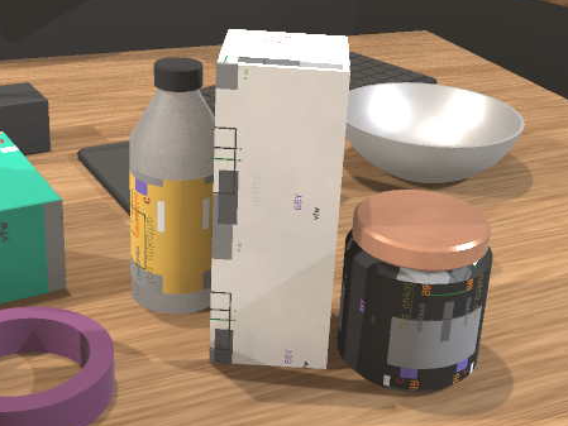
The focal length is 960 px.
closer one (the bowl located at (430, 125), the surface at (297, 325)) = The surface at (297, 325).
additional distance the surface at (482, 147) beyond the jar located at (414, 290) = 25.6 cm.
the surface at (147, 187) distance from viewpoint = 60.0 cm.
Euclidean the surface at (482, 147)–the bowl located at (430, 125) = 14.2 cm.
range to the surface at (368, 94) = 91.5 cm.
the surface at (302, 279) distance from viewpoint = 55.9 cm.
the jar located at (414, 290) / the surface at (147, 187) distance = 18.0 cm.
